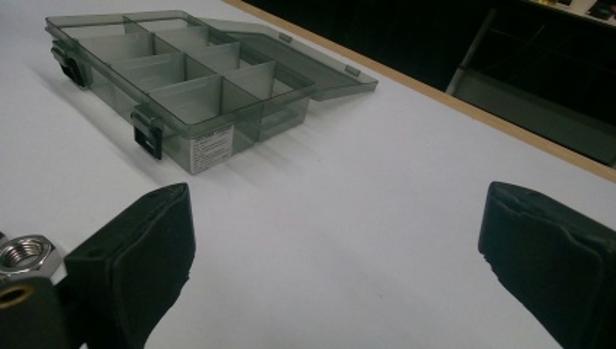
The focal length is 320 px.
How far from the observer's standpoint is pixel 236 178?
226mm

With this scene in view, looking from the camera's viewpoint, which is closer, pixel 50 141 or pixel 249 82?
pixel 50 141

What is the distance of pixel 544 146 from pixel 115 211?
17.97 inches

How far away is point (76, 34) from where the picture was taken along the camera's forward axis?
0.900ft

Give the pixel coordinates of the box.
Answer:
(180, 80)

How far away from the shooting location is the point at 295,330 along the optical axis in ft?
0.50

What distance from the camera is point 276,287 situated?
0.17 meters

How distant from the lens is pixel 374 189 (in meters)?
0.25

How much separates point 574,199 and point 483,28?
1.34 m

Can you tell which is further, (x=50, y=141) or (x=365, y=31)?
(x=365, y=31)

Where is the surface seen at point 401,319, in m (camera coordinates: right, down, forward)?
(0.051, 0.079, 0.171)

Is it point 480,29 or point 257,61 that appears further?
point 480,29

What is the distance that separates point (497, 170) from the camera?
0.32 metres

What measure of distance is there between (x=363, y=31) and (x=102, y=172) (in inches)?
67.57

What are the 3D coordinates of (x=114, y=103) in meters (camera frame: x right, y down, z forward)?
(-0.152, -0.055, 0.247)

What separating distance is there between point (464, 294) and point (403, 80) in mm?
329

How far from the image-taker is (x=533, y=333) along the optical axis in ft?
0.59

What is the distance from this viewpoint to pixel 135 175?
0.21 metres
